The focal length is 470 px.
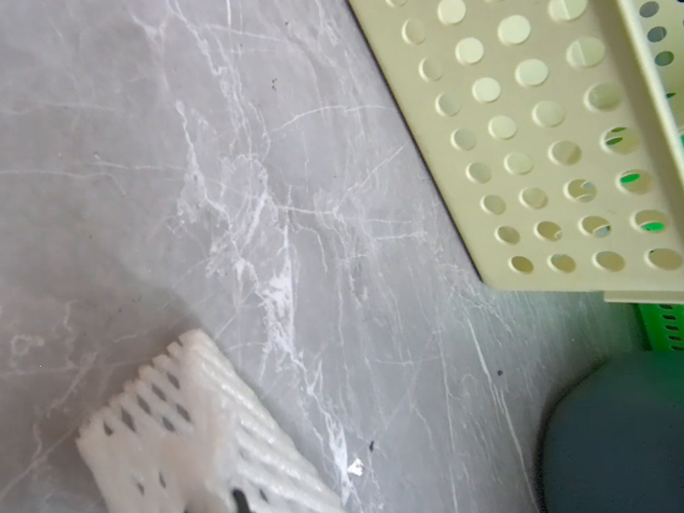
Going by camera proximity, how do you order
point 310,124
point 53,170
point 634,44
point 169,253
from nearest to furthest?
point 53,170
point 169,253
point 634,44
point 310,124

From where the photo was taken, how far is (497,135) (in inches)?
7.66

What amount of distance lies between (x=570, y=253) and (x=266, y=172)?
12.3 centimetres

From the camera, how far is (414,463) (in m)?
0.20

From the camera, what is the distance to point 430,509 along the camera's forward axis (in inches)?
8.16

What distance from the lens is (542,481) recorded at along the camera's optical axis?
268 millimetres

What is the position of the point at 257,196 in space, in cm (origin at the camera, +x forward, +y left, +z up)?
(15.6, 2.9, 1.9)

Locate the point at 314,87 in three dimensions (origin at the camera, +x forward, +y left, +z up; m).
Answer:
(0.179, 0.012, 0.060)

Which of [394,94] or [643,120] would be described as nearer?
[643,120]

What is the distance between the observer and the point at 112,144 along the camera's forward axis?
0.395 ft

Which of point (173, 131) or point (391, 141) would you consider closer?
point (173, 131)

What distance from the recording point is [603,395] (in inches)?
10.71

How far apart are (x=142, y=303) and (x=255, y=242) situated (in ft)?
0.14

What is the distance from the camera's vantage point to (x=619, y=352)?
35.6 cm

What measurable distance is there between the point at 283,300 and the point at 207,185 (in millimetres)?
45

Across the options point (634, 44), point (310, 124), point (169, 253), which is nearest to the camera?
point (169, 253)

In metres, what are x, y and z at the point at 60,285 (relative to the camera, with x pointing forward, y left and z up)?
(0.107, 0.073, -0.007)

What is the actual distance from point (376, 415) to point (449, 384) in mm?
48

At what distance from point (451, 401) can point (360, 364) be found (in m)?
0.06

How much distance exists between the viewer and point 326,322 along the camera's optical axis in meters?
0.17

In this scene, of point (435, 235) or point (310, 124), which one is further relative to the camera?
point (435, 235)

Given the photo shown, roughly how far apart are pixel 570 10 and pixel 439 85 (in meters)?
0.05

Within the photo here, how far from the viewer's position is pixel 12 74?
102 millimetres
